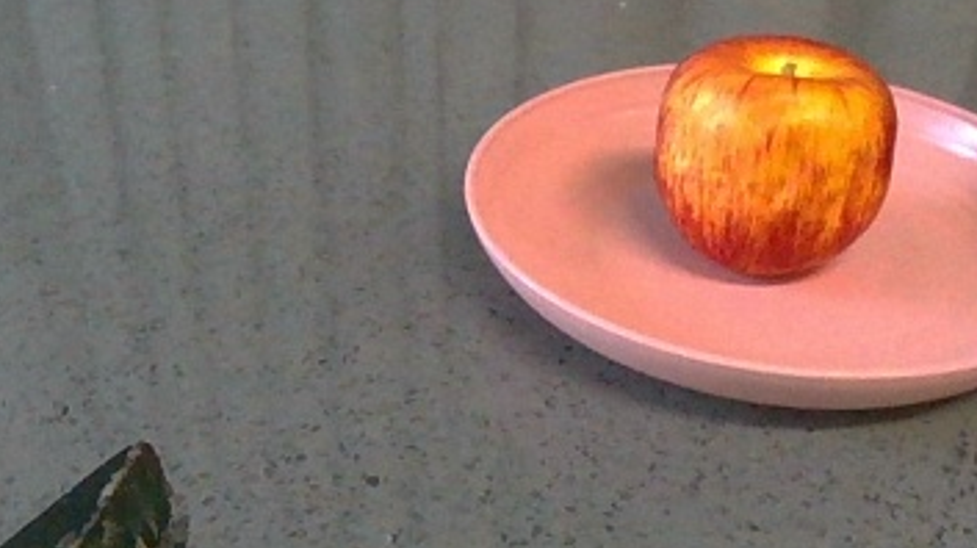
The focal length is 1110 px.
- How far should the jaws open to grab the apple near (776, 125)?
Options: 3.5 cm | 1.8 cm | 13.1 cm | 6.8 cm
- 6.8 cm
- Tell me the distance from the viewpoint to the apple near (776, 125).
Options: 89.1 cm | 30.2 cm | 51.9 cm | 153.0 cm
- 30.2 cm
